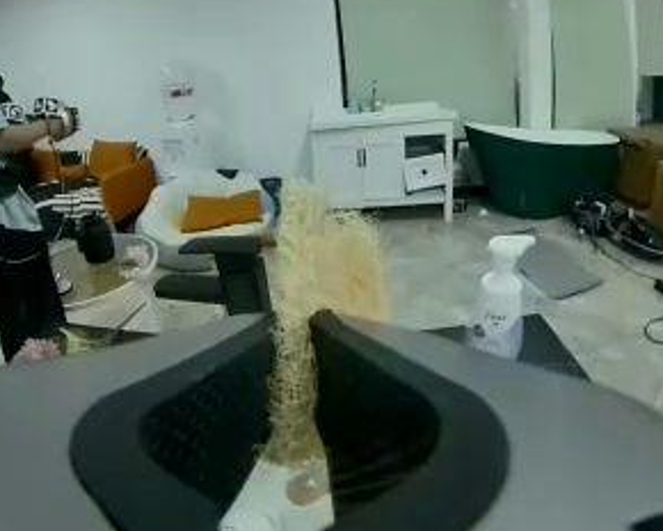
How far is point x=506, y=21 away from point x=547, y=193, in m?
As the crow flies, point x=506, y=21 to point x=547, y=193 is 1.46 meters.
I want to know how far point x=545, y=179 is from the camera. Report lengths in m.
The estimated depth of point x=545, y=179 from the camera is 2.11 meters.
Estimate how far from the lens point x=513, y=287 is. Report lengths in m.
Point x=513, y=287 appears at a camera distance of 0.38 meters.
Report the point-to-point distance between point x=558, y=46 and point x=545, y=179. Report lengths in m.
The distance from point x=558, y=46 to point x=545, y=179 is 1.30 meters.
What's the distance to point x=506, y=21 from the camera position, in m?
The camera is separated from point x=506, y=21 by 2.17 meters.
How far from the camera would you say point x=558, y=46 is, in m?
By my estimate, point x=558, y=46 is 2.21 meters from the camera.
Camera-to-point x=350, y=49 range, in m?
The camera is separated from point x=350, y=49 by 2.36 meters.
